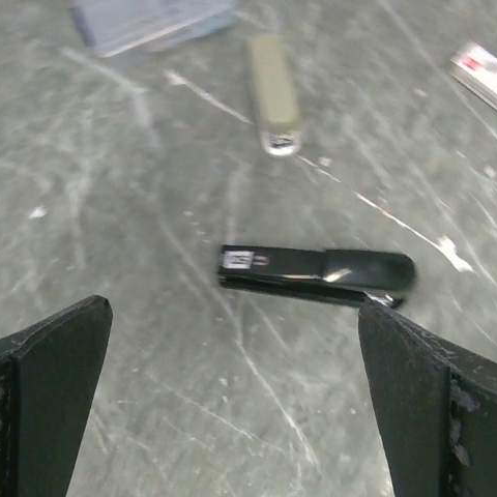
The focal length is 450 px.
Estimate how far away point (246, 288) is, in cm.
36.5
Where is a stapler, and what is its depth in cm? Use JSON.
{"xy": [332, 276], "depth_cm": 31.1}
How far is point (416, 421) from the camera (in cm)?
9.7
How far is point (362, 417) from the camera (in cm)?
34.1
